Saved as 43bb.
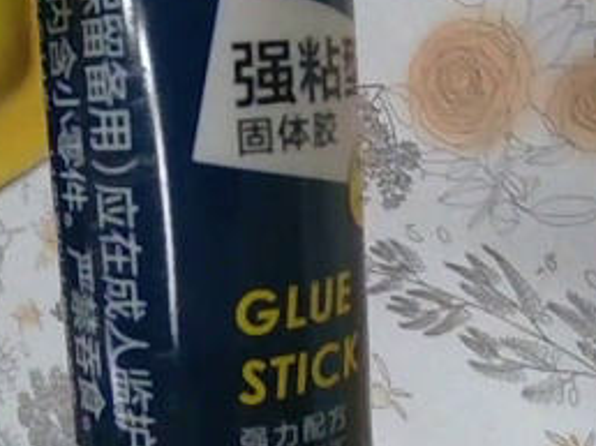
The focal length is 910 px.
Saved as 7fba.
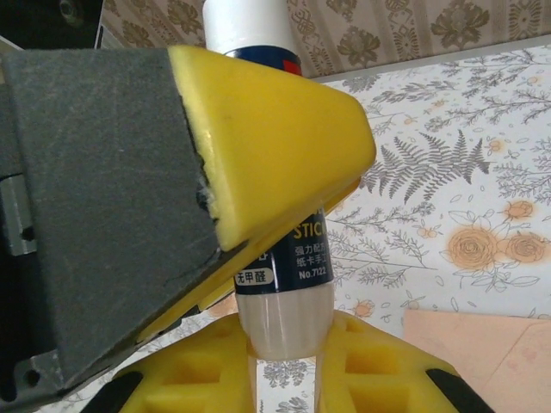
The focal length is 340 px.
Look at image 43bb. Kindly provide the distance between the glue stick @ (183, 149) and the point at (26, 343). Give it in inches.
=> About 15.1 inches.
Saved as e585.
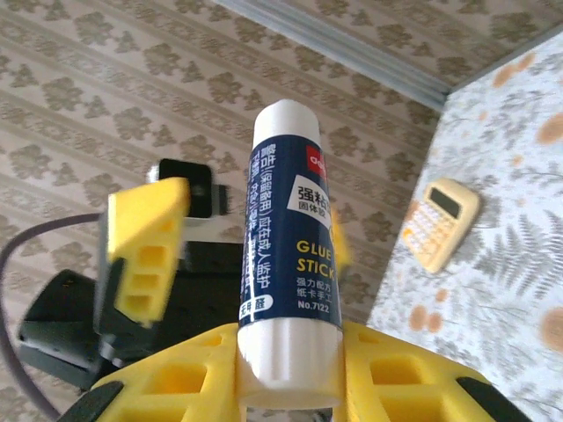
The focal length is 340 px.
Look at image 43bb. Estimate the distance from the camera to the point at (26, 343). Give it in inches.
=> Looks like 16.5 inches.
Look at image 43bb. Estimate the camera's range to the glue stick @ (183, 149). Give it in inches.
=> The glue stick @ (183, 149) sits about 2.4 inches away.
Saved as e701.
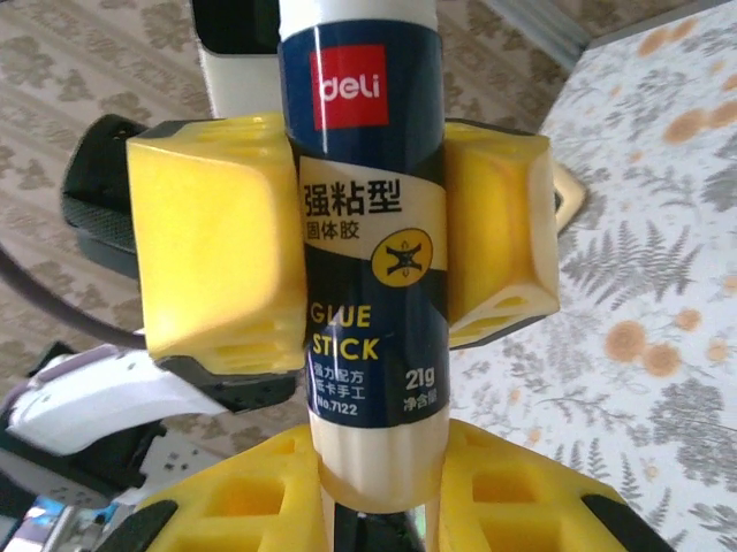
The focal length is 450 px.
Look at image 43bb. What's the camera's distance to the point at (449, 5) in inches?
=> Somewhere near 11.1 inches.
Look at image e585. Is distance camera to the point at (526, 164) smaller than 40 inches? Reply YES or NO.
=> YES.
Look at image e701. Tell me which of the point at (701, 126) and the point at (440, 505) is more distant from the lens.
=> The point at (701, 126) is further.
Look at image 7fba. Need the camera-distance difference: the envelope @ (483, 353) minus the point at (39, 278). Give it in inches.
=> 8.2 inches farther.
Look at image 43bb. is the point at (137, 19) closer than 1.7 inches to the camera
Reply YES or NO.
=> NO.
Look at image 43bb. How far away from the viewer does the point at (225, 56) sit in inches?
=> 2.4 inches.
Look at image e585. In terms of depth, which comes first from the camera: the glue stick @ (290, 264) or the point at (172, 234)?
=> The glue stick @ (290, 264) is closer.
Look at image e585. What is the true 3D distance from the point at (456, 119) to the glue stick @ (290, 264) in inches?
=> Straight line: 26.1 inches.
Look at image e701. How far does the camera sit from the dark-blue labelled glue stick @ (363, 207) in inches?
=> It's 2.4 inches away.
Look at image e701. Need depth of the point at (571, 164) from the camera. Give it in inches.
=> That's 23.9 inches.
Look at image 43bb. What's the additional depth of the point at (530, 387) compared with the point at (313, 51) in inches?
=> I'd say 8.1 inches.
